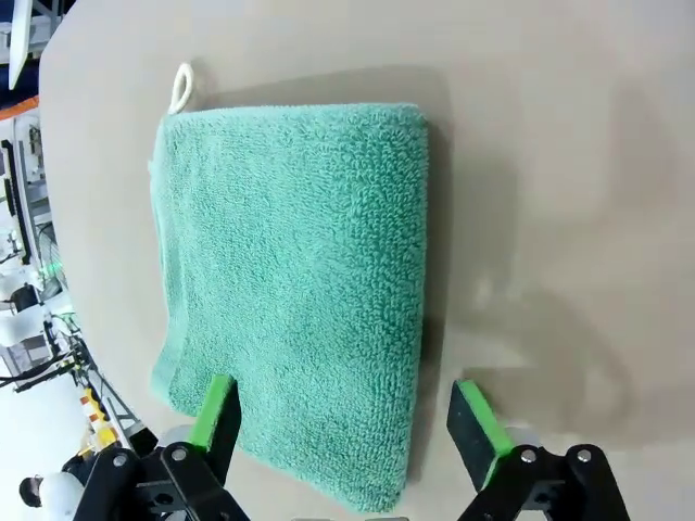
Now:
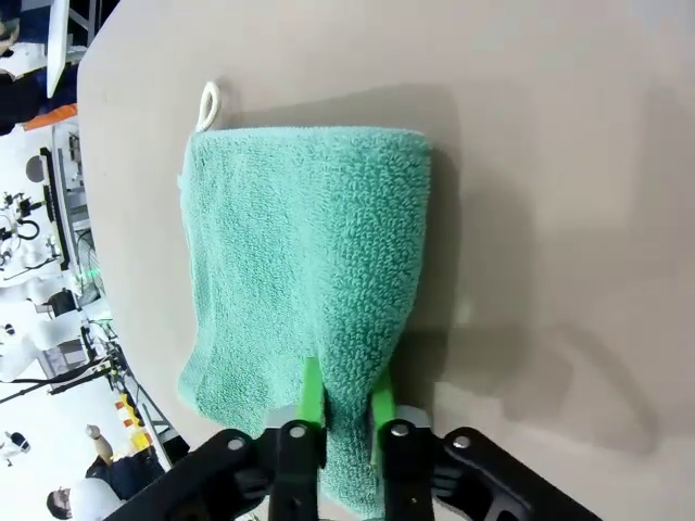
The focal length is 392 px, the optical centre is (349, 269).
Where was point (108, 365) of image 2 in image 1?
[71, 360]
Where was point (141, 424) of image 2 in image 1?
[107, 419]
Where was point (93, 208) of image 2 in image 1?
[55, 199]
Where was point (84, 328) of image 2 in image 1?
[46, 323]
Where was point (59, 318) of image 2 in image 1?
[21, 313]
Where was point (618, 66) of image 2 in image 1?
[542, 51]
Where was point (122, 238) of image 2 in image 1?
[83, 227]
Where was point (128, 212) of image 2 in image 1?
[90, 201]
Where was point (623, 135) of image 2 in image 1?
[546, 113]
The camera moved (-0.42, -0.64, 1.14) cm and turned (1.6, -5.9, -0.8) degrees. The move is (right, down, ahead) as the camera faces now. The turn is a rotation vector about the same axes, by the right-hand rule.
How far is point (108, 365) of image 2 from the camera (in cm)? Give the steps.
Match in image 1: (71, 360)
Lens distortion: too large to triangulate
Depth ≈ 187.0 cm
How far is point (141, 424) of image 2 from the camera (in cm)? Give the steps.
Match in image 1: (107, 419)
Lens distortion: too large to triangulate
Depth ≈ 159.9 cm
